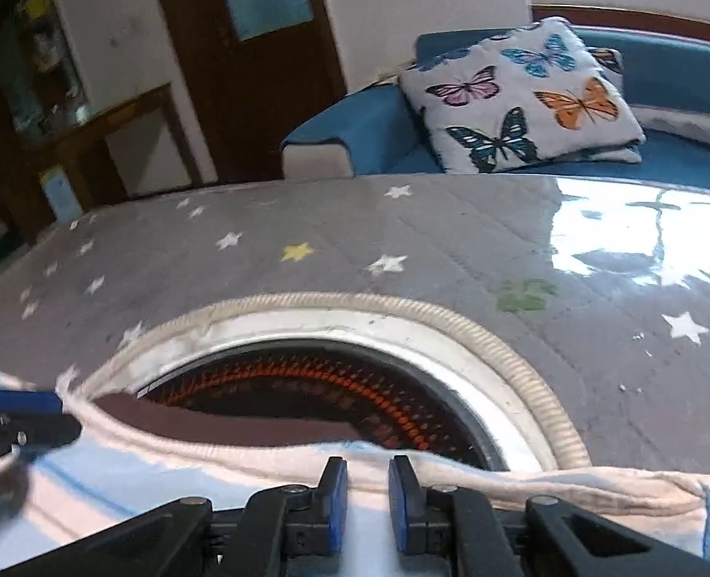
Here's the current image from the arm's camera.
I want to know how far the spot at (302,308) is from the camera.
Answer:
The camera is 0.271 m from the spot at (302,308).
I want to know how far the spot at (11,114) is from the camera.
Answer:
The camera is 3.185 m from the spot at (11,114).
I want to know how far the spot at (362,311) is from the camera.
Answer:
The camera is 0.255 m from the spot at (362,311).
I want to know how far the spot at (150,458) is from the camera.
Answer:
The camera is 0.194 m from the spot at (150,458).
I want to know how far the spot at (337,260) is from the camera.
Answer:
The camera is 0.307 m from the spot at (337,260).
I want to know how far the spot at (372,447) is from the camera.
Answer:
The camera is 0.177 m from the spot at (372,447).
